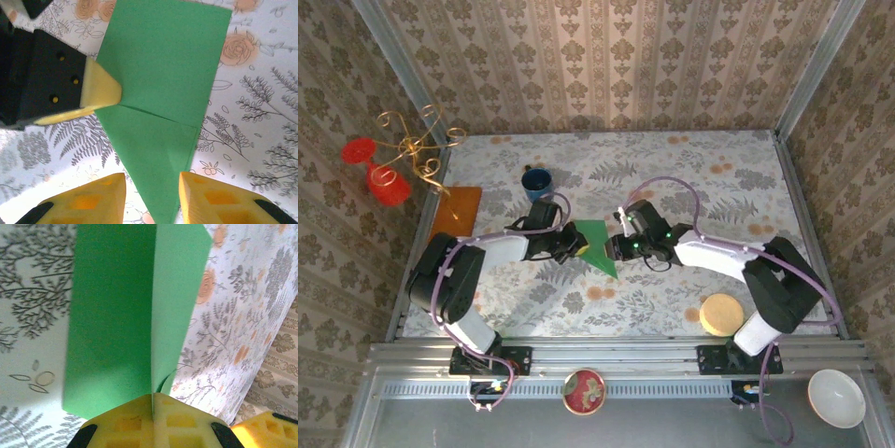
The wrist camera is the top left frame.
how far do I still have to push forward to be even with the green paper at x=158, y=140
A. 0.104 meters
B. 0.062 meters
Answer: B
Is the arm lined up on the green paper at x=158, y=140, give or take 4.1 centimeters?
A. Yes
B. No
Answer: A
